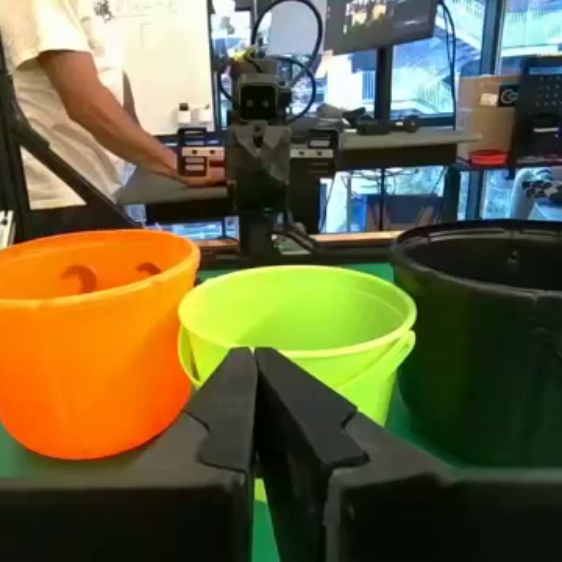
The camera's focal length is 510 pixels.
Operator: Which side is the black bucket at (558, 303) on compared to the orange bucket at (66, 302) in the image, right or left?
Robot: Right
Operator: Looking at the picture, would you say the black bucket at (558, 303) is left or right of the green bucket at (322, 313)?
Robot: Right
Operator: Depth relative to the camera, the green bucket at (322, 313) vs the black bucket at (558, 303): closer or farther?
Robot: Farther
